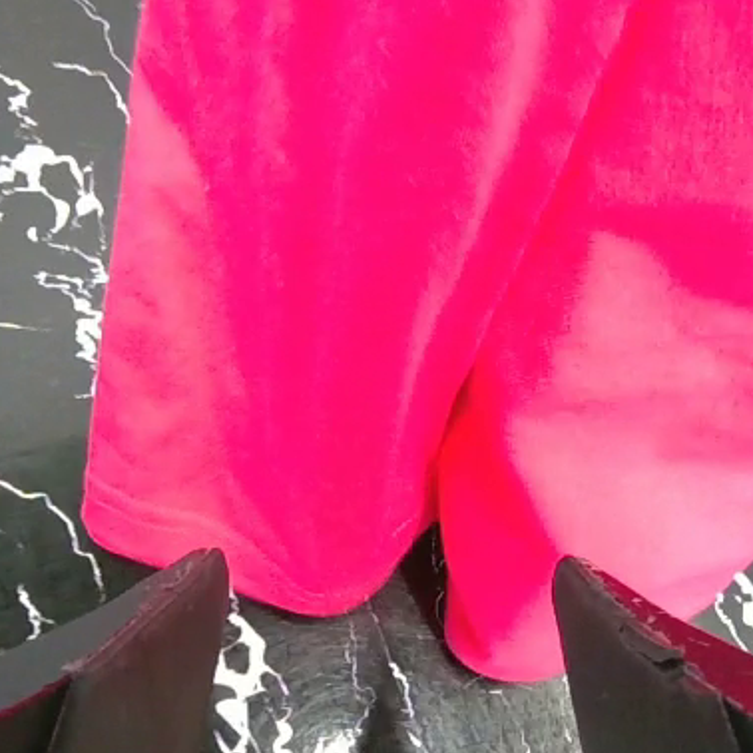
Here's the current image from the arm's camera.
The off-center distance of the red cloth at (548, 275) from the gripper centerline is 3.4 cm right.
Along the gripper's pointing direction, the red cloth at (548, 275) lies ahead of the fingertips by 6.0 cm.
